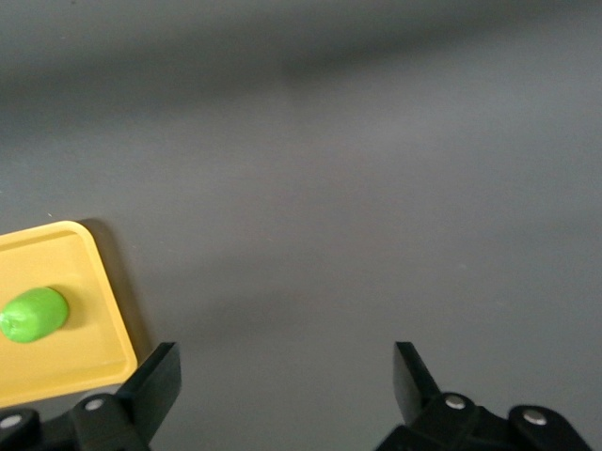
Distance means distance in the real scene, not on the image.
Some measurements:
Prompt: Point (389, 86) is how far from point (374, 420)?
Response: 53 cm

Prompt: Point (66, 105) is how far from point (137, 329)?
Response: 35 cm

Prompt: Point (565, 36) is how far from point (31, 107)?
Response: 75 cm

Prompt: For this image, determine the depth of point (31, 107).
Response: 52 cm

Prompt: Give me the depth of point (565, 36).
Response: 49 cm

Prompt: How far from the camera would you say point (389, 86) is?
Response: 50 cm

